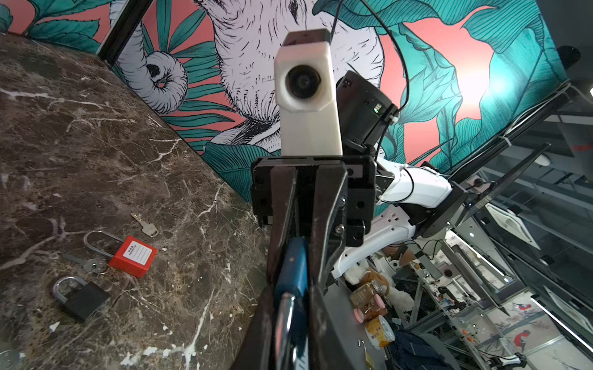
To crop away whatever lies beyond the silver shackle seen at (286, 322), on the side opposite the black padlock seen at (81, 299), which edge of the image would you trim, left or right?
Right.

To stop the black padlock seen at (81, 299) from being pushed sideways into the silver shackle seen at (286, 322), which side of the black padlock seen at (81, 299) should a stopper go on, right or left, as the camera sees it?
Right.

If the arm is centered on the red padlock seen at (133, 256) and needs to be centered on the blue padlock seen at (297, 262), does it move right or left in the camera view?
Right.

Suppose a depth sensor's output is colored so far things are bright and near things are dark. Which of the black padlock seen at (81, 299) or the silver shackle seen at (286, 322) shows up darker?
The silver shackle.

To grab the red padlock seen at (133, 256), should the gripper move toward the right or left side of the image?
Left.

